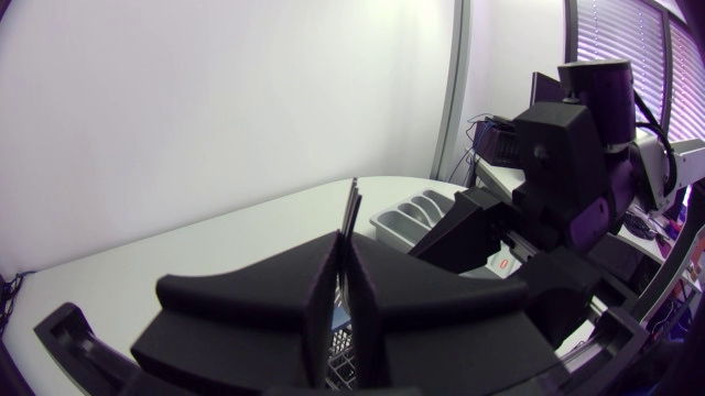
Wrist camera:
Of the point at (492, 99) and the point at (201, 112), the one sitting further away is the point at (492, 99).
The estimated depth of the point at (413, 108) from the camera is 1075 mm.
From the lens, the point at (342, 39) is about 705 mm away.
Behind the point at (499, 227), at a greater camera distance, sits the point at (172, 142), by 356 mm.
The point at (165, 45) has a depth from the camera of 398 mm.
